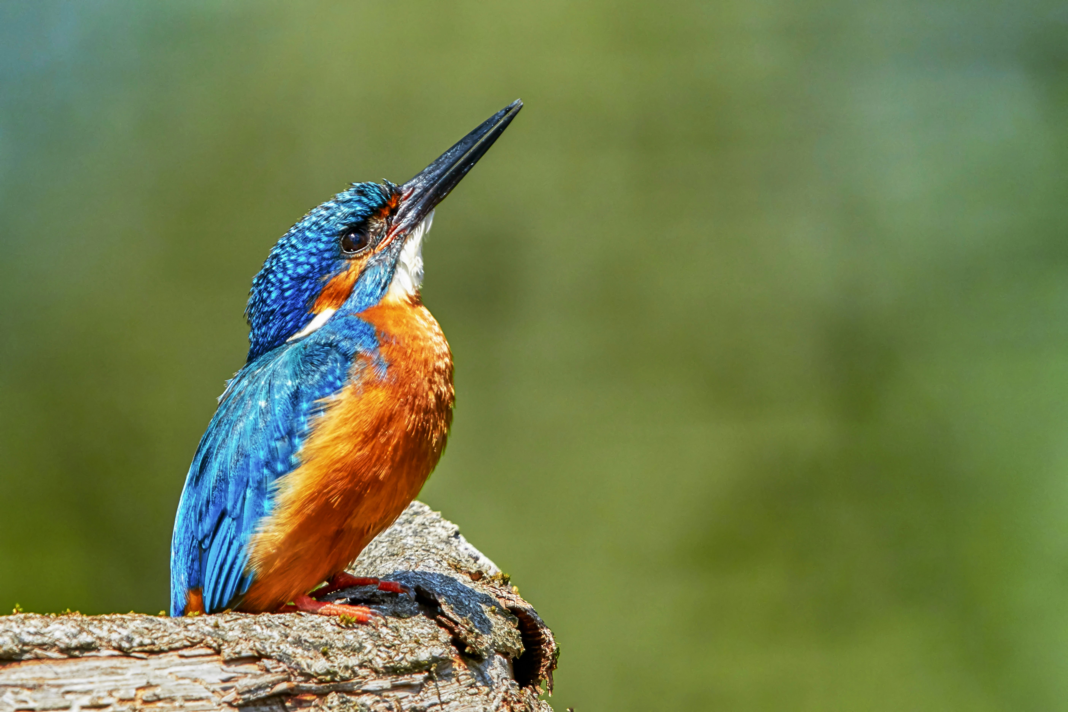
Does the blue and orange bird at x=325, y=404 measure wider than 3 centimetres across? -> Yes
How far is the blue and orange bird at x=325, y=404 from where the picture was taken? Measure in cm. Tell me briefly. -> The range from the camera to the blue and orange bird at x=325, y=404 is 29 centimetres.
